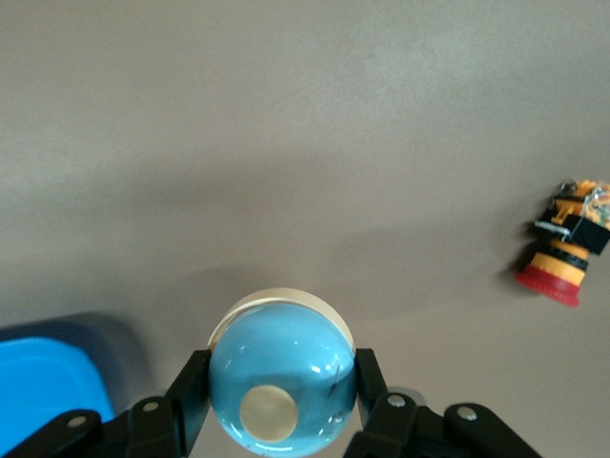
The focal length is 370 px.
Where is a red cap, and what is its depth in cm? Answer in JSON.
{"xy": [562, 248], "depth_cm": 22.8}
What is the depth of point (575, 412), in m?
0.29
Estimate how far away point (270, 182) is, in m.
0.23
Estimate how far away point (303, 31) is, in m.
0.21
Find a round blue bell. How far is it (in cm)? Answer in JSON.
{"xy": [282, 380], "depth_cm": 12.2}
